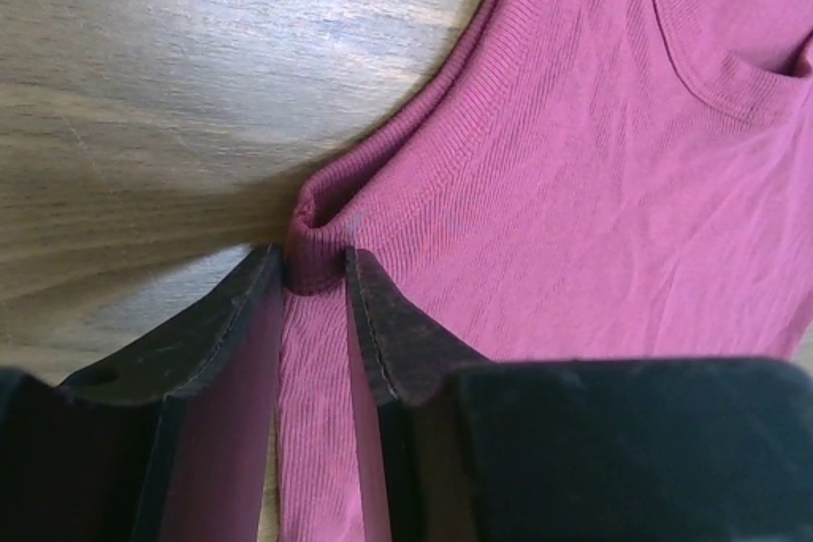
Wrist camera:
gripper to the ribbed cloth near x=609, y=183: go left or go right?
right
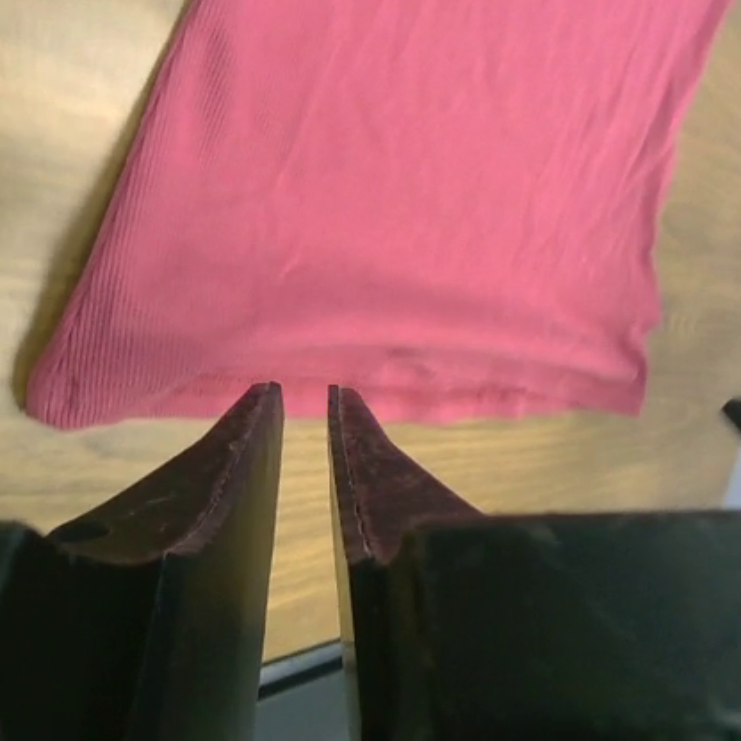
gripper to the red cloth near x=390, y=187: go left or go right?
right
